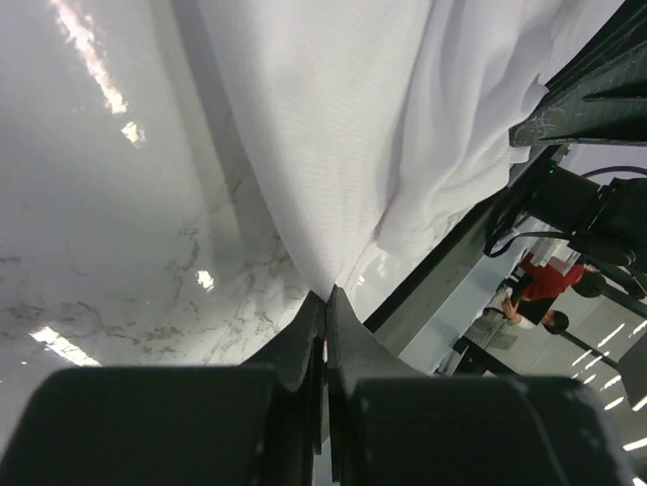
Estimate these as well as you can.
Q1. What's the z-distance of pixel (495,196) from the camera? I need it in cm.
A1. approximately 36.8 centimetres

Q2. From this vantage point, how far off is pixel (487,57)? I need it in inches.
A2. approximately 6.3 inches

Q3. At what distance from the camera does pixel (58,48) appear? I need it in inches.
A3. approximately 2.5 inches

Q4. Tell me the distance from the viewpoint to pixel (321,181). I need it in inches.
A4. approximately 5.1 inches

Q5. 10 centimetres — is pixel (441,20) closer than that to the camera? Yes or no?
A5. no

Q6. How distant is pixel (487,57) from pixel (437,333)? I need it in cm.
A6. approximately 44.4 centimetres

